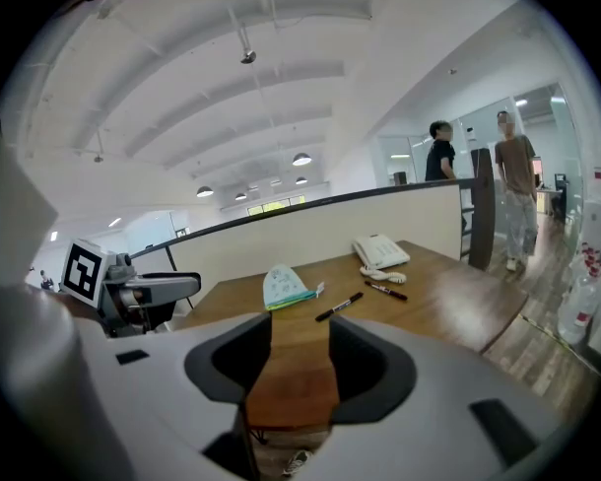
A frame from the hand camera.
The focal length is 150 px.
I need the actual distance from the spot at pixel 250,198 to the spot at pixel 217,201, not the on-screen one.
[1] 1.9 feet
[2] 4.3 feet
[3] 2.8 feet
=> 2
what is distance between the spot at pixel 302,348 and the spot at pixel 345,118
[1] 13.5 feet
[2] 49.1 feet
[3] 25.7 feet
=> 1
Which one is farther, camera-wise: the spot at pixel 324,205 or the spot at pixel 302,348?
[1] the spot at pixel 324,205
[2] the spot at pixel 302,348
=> 1
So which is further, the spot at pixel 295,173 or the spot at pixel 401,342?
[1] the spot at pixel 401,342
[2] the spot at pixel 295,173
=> 2
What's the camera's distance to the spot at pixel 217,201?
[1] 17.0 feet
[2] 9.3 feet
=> 1
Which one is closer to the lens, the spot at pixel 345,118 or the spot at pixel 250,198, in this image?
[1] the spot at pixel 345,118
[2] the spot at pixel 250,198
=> 1
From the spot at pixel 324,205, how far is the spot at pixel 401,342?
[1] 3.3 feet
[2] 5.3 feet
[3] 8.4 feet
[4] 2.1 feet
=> 4
